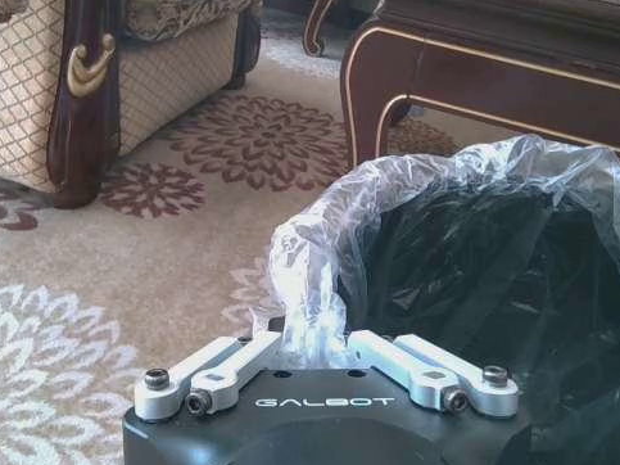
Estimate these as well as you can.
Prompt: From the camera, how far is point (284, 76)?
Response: Roughly 69.3 in from the viewpoint.

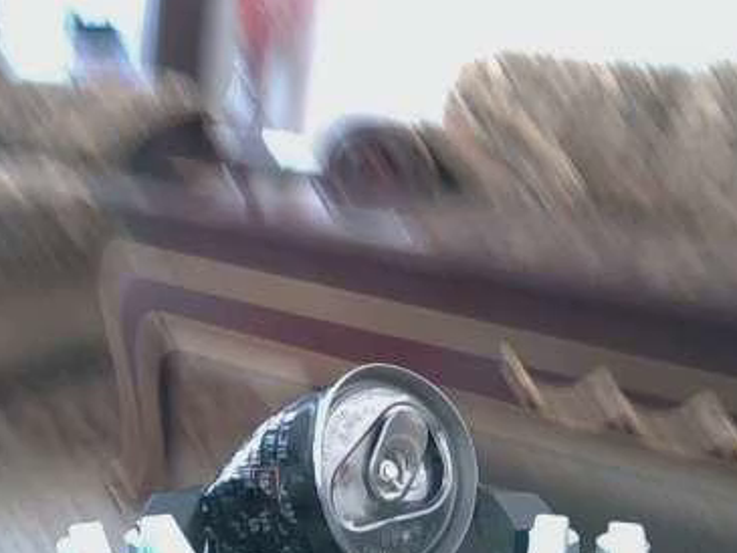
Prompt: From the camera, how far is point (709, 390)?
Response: Roughly 25.4 in from the viewpoint.

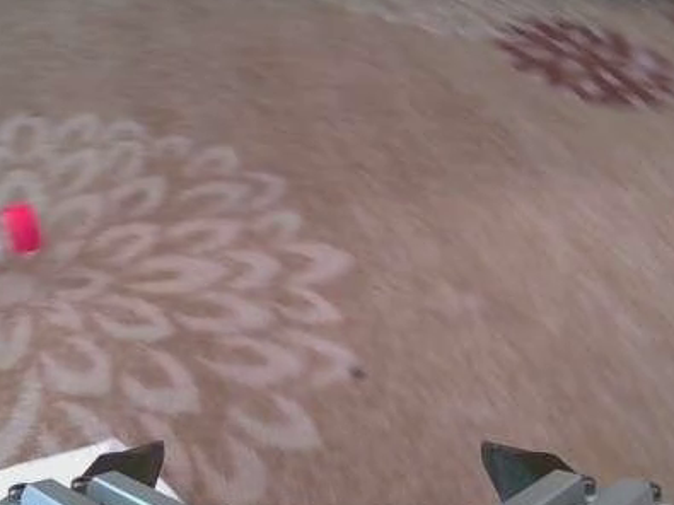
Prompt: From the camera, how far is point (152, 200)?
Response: Roughly 20.0 in from the viewpoint.

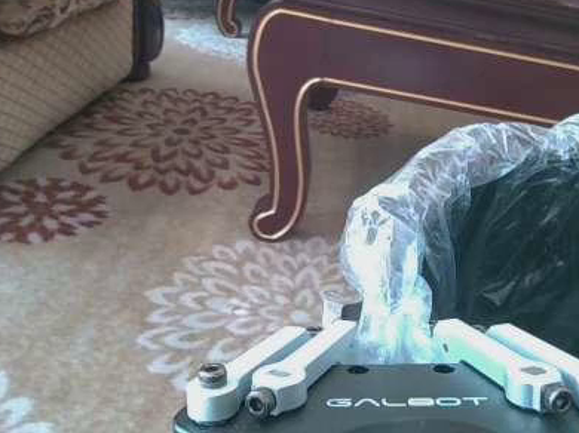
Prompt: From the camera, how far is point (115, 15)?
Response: Roughly 53.1 in from the viewpoint.

